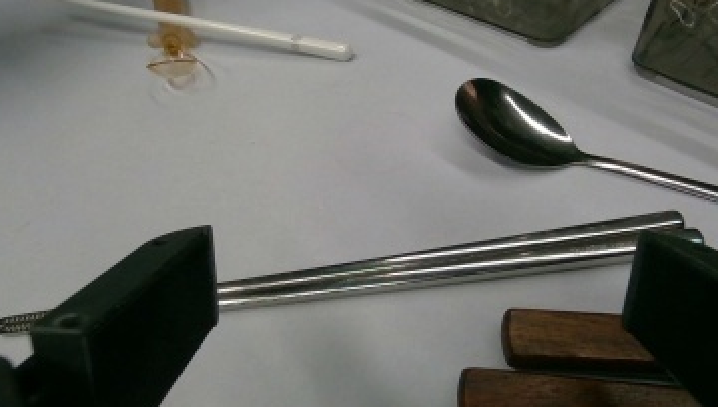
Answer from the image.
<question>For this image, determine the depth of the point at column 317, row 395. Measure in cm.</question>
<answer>12.5</answer>
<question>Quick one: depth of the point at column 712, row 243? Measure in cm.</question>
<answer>13.0</answer>
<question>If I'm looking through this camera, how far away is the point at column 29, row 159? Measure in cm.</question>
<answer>23.5</answer>
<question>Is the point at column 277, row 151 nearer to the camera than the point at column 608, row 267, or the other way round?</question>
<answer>point at column 608, row 267</answer>
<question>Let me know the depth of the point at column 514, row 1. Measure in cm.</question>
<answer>20.7</answer>
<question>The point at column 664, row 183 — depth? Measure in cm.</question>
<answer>14.6</answer>
